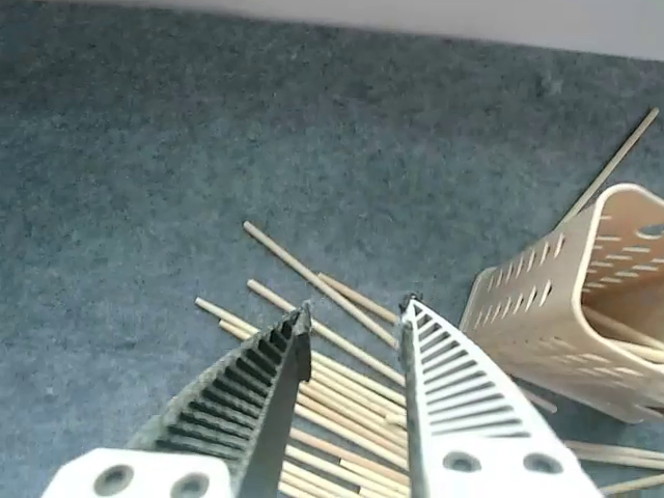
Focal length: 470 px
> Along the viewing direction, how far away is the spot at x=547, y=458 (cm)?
7.5 cm
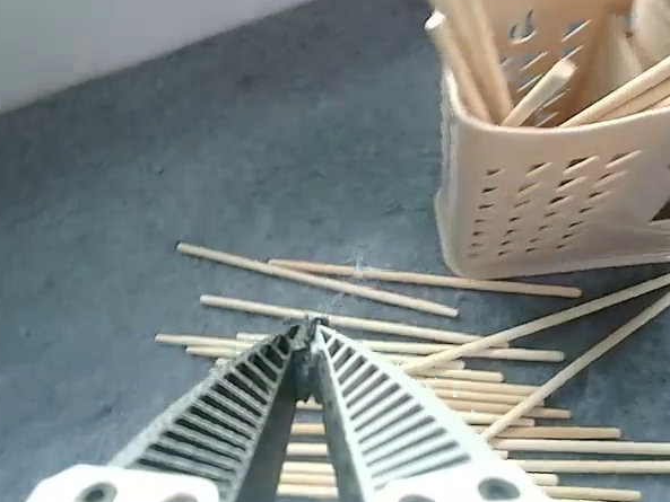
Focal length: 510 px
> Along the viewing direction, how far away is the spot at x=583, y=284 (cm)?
30.3 cm
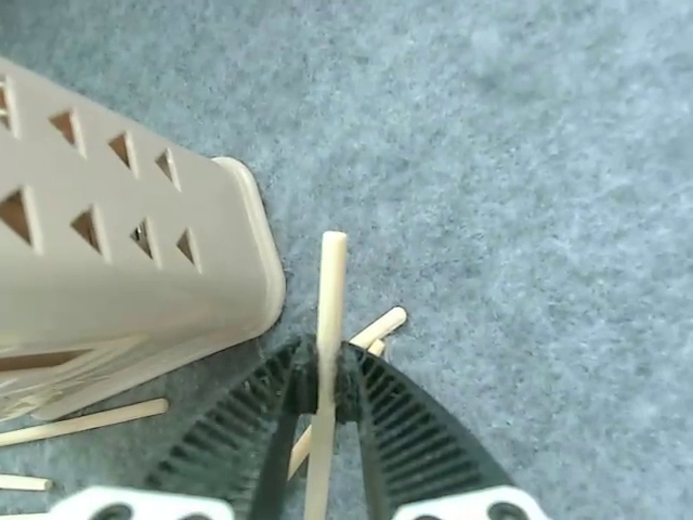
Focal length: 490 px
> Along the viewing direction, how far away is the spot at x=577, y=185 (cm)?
14.3 cm
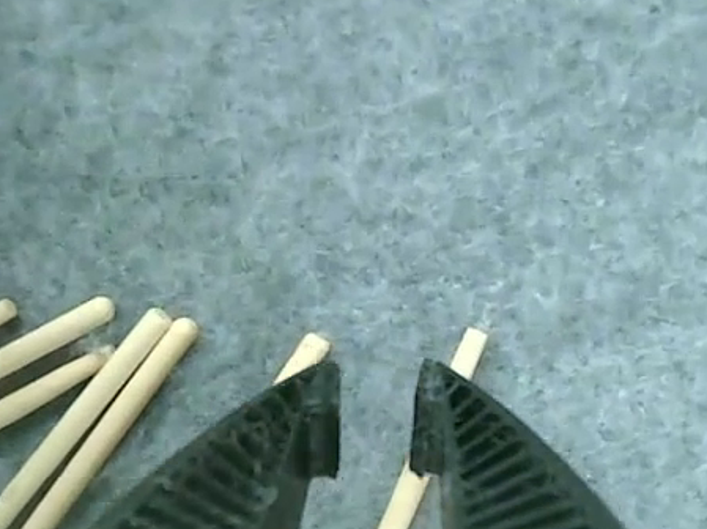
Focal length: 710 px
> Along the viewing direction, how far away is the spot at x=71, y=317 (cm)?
15.0 cm
